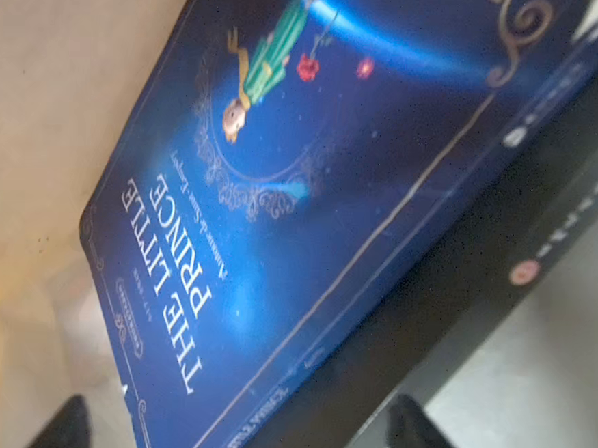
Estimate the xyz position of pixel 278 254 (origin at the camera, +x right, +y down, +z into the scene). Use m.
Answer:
(-0.008, 0.008, 0.156)

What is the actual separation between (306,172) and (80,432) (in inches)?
3.59

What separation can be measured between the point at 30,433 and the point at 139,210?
4.29 inches

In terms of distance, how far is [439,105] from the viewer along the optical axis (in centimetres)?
12.0

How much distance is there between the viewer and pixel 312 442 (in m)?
0.145

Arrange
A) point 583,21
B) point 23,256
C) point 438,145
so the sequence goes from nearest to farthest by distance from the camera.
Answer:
point 583,21
point 438,145
point 23,256

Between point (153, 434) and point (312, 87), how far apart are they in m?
0.146

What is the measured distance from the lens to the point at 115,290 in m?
0.222

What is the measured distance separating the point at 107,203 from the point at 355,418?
0.533 ft

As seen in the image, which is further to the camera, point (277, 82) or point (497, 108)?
point (277, 82)

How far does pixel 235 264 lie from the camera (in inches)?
6.66

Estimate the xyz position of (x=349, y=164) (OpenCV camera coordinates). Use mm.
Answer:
(14, -17, 138)

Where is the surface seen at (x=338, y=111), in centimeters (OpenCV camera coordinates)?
(1.2, -3.3, 14.0)

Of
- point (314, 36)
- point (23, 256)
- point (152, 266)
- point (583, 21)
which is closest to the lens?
point (583, 21)

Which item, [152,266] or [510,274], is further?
[152,266]

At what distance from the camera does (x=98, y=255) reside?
23.5cm

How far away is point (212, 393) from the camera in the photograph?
0.569 ft

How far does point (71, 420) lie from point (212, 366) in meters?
0.092

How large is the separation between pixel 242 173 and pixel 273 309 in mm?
46

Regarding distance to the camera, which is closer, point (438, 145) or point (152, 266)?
point (438, 145)

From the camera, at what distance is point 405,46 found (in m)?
0.125

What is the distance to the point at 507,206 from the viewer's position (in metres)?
0.113

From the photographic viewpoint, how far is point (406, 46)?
0.410ft
